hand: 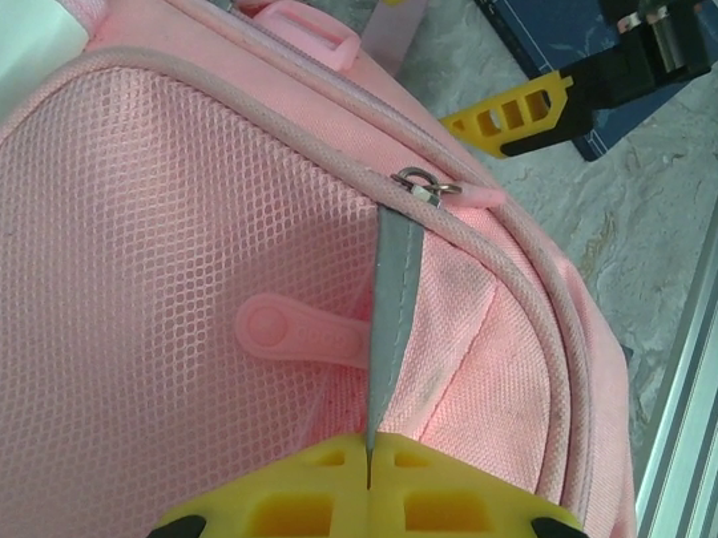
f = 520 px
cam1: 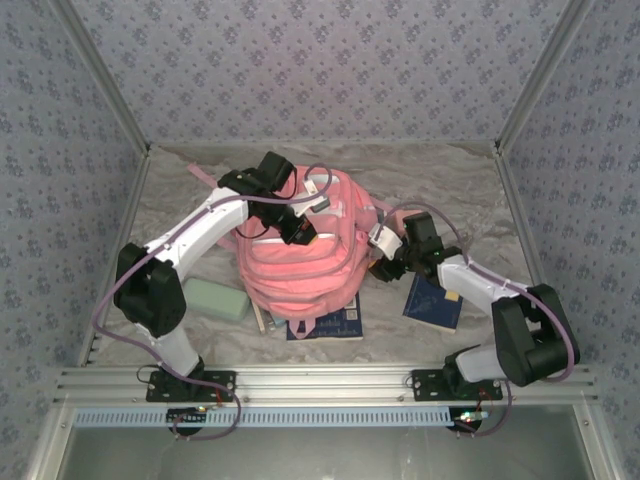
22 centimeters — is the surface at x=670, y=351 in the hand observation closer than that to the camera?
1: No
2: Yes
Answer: 1
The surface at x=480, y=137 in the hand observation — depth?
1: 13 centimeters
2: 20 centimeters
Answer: 2
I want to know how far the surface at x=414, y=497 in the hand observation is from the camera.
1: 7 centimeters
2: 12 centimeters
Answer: 1
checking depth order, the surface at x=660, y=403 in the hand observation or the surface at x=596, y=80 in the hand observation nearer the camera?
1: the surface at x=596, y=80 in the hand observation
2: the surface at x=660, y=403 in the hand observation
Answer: 1
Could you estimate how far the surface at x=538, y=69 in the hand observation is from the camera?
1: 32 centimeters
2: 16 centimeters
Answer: 1
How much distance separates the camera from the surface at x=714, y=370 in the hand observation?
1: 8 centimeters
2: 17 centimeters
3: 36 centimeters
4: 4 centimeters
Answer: 3
